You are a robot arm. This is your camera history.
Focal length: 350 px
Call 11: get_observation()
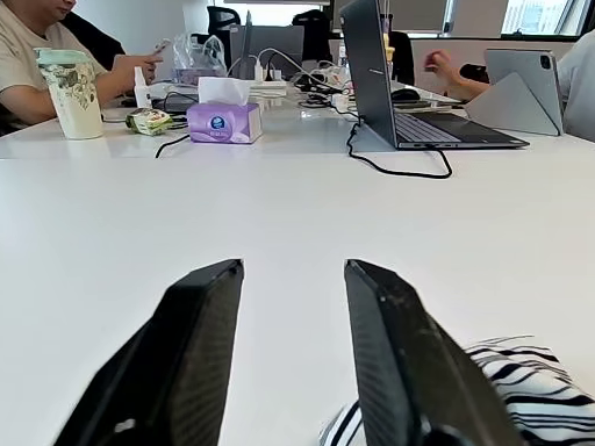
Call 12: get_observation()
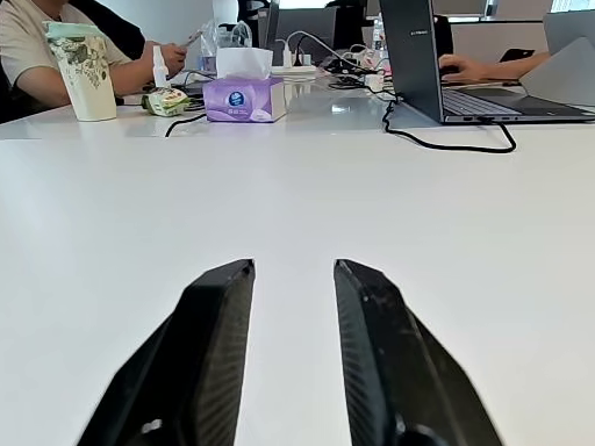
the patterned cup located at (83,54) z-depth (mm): 612
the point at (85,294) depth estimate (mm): 203
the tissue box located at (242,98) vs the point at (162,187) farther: tissue box located at (242,98)
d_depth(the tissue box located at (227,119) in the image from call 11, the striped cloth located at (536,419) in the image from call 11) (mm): 556
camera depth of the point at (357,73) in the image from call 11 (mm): 791
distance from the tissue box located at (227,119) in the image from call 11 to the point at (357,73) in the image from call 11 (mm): 312
